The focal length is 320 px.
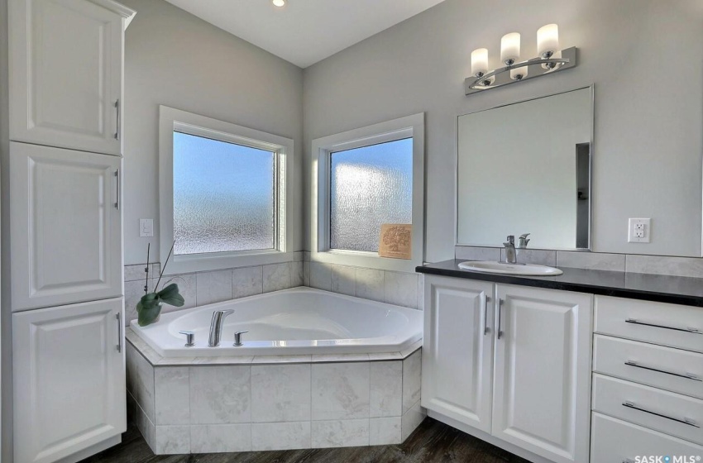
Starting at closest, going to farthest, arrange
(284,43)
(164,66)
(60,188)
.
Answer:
(60,188) → (164,66) → (284,43)

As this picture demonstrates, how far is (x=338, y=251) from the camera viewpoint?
2.98 metres

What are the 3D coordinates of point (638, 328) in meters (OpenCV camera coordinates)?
(1.09, 0.37, 1.21)

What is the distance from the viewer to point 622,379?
4.09ft

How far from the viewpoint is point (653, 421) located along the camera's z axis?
1187 mm

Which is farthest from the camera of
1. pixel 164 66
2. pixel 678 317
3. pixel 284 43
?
pixel 284 43

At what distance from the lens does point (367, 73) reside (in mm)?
2617

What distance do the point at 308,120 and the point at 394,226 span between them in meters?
1.38

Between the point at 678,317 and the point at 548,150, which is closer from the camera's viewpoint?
the point at 678,317

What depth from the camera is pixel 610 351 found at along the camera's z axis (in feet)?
4.16

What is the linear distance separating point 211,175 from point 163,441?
5.83 ft

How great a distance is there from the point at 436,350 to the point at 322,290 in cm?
141

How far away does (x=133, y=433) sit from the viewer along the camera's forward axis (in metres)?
1.74

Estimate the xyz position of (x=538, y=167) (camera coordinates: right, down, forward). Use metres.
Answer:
(1.10, -0.38, 1.88)

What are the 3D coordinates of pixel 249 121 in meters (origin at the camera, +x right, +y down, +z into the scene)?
(-0.86, -0.93, 2.68)

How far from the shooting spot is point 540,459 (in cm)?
149

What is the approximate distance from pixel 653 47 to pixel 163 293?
2881 mm

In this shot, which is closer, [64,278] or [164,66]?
[64,278]

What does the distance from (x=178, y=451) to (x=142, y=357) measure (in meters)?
0.49

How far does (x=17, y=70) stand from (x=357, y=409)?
2098 millimetres

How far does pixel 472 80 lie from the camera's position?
2047 mm

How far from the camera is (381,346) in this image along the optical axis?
5.55 feet
